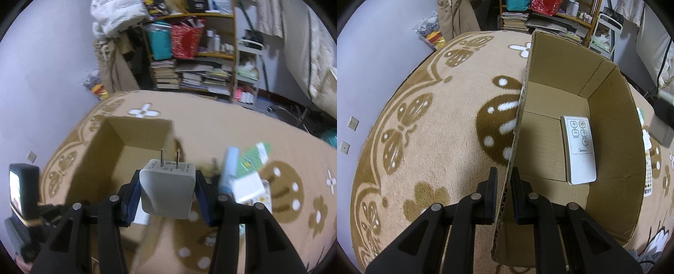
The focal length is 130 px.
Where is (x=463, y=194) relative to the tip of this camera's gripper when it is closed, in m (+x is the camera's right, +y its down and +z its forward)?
(-0.056, 0.045, 0.033)

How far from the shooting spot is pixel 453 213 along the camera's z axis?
0.067 metres

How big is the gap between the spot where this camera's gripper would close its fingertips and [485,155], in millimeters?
59

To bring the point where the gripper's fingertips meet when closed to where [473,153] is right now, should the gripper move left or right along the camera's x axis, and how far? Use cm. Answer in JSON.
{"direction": "left", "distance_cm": 4.3}

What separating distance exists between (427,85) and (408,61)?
0.873 m

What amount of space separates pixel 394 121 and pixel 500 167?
10.39 inches

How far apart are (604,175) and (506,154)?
0.147 metres

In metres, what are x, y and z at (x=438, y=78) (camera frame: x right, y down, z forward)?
(-0.154, -0.138, 0.256)

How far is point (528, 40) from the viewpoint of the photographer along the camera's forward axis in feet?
1.003

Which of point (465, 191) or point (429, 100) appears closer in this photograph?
point (465, 191)

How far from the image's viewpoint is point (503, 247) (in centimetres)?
13.1

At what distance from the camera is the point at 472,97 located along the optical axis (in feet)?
0.728

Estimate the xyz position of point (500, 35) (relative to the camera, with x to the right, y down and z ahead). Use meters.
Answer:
(-0.009, -0.336, 0.329)

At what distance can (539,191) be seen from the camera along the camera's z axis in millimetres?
162

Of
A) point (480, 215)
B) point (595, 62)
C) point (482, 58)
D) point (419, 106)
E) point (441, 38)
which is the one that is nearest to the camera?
point (480, 215)

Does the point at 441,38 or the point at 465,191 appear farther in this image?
the point at 441,38

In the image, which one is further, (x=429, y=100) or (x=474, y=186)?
(x=429, y=100)

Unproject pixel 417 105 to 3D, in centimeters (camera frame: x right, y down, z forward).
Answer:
(-18.6, -6.9, 23.0)

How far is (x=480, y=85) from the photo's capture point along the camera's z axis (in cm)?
23.2

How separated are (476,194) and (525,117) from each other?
0.488ft

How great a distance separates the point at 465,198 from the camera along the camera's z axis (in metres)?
0.074

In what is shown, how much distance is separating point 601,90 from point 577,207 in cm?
20.4

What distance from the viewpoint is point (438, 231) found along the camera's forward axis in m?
0.049

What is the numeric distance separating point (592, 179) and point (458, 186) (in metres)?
0.196

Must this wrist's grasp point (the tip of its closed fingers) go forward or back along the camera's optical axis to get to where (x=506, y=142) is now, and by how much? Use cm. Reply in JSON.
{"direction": "forward", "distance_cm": 5.8}

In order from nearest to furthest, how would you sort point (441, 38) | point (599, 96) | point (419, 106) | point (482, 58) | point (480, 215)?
point (480, 215), point (599, 96), point (419, 106), point (482, 58), point (441, 38)

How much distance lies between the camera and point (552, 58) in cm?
16.0
